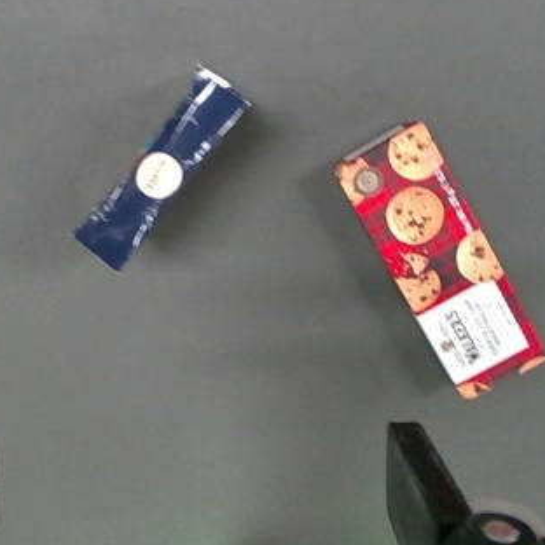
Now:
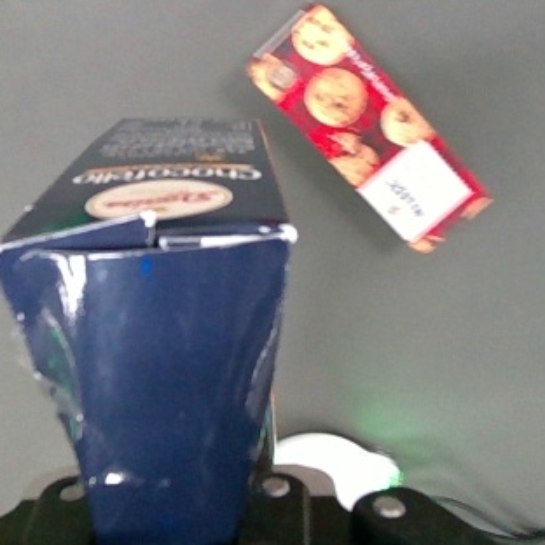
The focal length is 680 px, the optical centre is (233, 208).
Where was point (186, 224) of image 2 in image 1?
moved
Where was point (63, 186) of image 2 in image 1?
moved
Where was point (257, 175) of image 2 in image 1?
moved
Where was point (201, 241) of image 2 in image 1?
moved
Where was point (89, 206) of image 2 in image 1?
moved
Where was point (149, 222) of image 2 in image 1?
moved
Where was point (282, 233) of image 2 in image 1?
moved
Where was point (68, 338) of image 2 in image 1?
moved
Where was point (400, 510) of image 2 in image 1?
on the gripper
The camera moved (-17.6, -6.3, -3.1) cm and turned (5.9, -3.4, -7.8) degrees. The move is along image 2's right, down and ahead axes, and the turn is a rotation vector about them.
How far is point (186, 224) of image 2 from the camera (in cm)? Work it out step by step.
In image 1: it moved, so can't triangulate
Estimated depth ≈ 8.4 cm
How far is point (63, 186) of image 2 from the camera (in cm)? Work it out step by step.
In image 1: it moved, so can't triangulate
Estimated depth ≈ 10.0 cm
